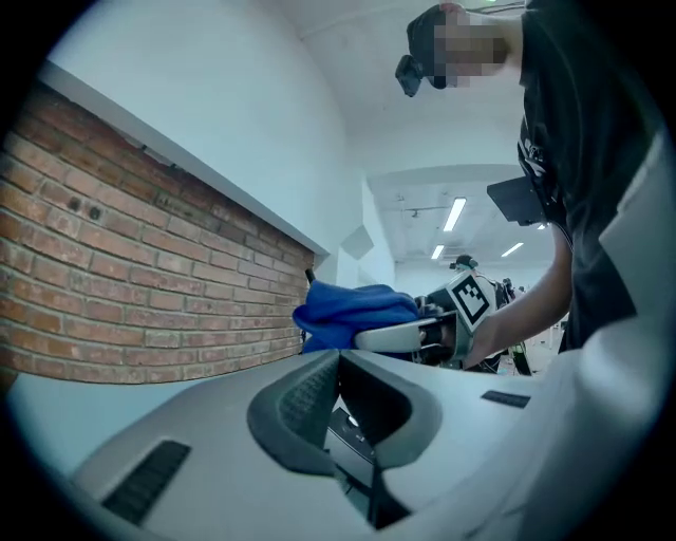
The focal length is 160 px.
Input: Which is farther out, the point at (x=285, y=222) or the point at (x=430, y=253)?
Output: The point at (x=430, y=253).
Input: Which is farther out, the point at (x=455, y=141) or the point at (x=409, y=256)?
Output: The point at (x=409, y=256).
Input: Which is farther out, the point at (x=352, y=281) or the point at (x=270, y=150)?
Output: The point at (x=352, y=281).
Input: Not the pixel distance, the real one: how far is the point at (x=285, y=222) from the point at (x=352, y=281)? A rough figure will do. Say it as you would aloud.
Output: Seventy-five centimetres.
